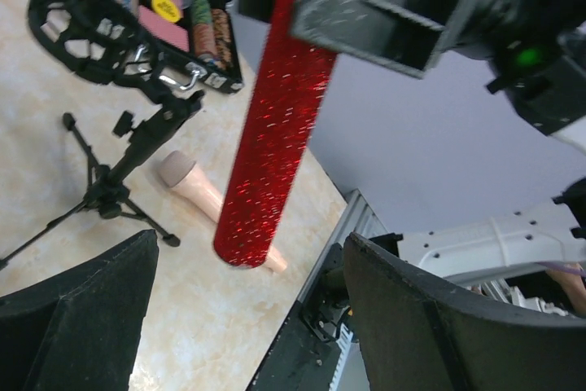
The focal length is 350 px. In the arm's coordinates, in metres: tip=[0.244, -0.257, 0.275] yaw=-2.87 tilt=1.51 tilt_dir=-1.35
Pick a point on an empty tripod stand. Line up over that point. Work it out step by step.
Empty tripod stand: at (109, 189)
Going straight down, the gripper lands at: (65, 347)
Gap right in the picture ≈ -0.018 m, after correcting for the viewing angle (in raw pixels, the point is right of the landing spot)
Gap up in the picture ≈ 0.125 m
Picture right, in the arm's axes = (cos(yaw), sin(yaw)) = (cos(-2.87), sin(-2.87)) = (-0.963, -0.268)
Picture up, in the arm's axes = (-sin(yaw), cos(yaw)) = (0.268, -0.963)
Move = gap right * picture right + gap up * picture up = -0.018 * (-0.963, -0.268) + 0.125 * (0.268, -0.963) = (0.051, -0.116) m
New position = tip + move = (0.244, -0.257) + (0.051, -0.116) = (0.295, -0.373) m
Distance to move = sqrt(0.051^2 + (-0.116)^2) = 0.127 m
Lined up before the move (within 0.02 m)? 0.127 >= 0.02, so no
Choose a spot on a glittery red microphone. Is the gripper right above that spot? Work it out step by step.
Glittery red microphone: at (272, 138)
Going straight down, the gripper lands at: (65, 347)
Gap right in the picture ≈ 0.012 m
Gap up in the picture ≈ 0.062 m
Picture right, in the arm's axes = (cos(yaw), sin(yaw)) = (cos(-2.87), sin(-2.87)) = (-0.963, -0.268)
Picture up, in the arm's axes = (-sin(yaw), cos(yaw)) = (0.268, -0.963)
Move = gap right * picture right + gap up * picture up = 0.012 * (-0.963, -0.268) + 0.062 * (0.268, -0.963) = (0.005, -0.063) m
New position = tip + move = (0.244, -0.257) + (0.005, -0.063) = (0.249, -0.320) m
Distance to move = sqrt(0.005^2 + (-0.063)^2) = 0.063 m
Lined up (within 0.02 m)? 0.063 >= 0.02, so no
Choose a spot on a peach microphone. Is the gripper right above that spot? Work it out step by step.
Peach microphone: at (196, 186)
Going straight down, the gripper lands at: (65, 347)
Gap right in the picture ≈ 0.092 m
Gap up in the picture ≈ 0.202 m
Picture right, in the arm's axes = (cos(yaw), sin(yaw)) = (cos(-2.87), sin(-2.87)) = (-0.963, -0.268)
Picture up, in the arm's axes = (-sin(yaw), cos(yaw)) = (0.268, -0.963)
Move = gap right * picture right + gap up * picture up = 0.092 * (-0.963, -0.268) + 0.202 * (0.268, -0.963) = (-0.034, -0.219) m
New position = tip + move = (0.244, -0.257) + (-0.034, -0.219) = (0.210, -0.476) m
Distance to move = sqrt((-0.034)^2 + (-0.219)^2) = 0.222 m
Lined up (within 0.02 m)? 0.222 >= 0.02, so no
